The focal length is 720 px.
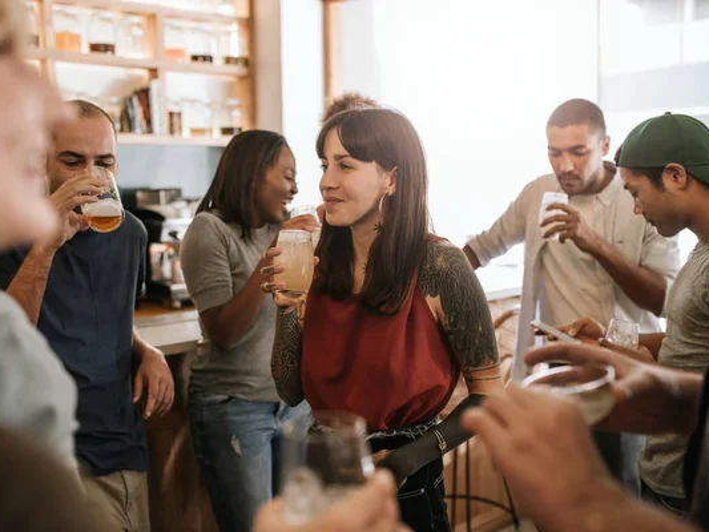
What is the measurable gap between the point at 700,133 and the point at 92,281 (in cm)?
188

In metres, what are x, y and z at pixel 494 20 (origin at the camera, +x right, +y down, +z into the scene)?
(0.95, -1.67, 4.89)

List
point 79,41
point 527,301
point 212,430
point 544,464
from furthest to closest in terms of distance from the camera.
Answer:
point 79,41
point 527,301
point 212,430
point 544,464

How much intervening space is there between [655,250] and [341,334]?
5.30 feet

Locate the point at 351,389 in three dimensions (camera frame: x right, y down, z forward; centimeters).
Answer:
(-1, 32, 184)

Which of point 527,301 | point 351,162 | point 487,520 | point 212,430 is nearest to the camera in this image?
point 351,162

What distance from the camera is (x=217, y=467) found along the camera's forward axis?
2.39 m

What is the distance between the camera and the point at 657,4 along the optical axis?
381 centimetres

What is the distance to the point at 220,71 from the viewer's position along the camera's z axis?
5049 millimetres

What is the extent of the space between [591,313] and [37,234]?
268cm

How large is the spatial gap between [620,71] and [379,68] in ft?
5.83

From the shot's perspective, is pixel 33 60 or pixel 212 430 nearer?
pixel 212 430

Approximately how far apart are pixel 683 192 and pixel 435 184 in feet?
9.92

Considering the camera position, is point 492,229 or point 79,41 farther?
point 79,41

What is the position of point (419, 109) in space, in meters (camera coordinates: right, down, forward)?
(0.47, -1.13, 5.18)

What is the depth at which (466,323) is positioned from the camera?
6.01 feet

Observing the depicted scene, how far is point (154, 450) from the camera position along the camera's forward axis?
8.51ft

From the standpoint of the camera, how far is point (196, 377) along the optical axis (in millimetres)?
2492

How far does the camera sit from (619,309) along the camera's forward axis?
2962 mm

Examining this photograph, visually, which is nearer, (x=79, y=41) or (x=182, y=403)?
(x=182, y=403)

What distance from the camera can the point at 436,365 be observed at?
1.85 m

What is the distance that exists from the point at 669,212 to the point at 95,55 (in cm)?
364

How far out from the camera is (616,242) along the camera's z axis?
2.99 meters
